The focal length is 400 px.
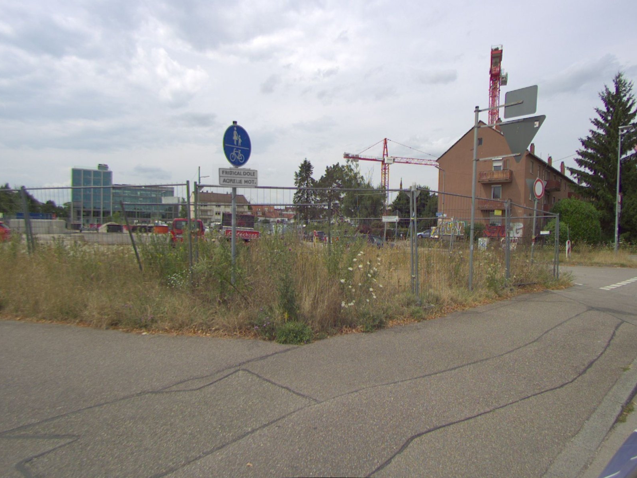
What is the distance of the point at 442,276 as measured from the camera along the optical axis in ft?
25.0

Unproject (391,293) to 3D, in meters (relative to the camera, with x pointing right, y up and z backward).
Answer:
(1.19, -0.84, -6.37)

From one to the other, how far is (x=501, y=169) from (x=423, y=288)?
37.4 metres

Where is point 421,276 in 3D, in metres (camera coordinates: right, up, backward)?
(1.99, -0.70, -7.58)

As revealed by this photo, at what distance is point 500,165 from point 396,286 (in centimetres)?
4453

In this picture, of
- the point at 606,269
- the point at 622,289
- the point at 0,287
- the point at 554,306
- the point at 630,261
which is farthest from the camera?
the point at 630,261

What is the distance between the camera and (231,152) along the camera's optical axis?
19.7 ft

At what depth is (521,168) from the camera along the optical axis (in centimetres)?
3954

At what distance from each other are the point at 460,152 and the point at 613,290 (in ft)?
119

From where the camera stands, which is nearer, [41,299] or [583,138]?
[41,299]

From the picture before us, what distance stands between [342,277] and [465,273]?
9.85 feet

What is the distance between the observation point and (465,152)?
43336 millimetres

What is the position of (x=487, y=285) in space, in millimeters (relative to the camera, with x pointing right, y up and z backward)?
(3426, -915, -7937)

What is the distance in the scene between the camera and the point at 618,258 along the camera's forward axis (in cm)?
1982

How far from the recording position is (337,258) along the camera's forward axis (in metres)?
6.79

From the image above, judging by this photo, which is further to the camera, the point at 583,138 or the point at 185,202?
the point at 583,138

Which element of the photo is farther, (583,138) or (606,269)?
(583,138)

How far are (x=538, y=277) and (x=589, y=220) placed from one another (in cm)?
3671

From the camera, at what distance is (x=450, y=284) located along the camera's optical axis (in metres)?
7.74

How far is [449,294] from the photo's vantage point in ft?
22.8

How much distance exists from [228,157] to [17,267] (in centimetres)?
376

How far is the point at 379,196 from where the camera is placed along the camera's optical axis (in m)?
61.9

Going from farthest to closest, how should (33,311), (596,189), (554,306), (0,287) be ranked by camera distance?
(596,189) > (554,306) > (0,287) > (33,311)
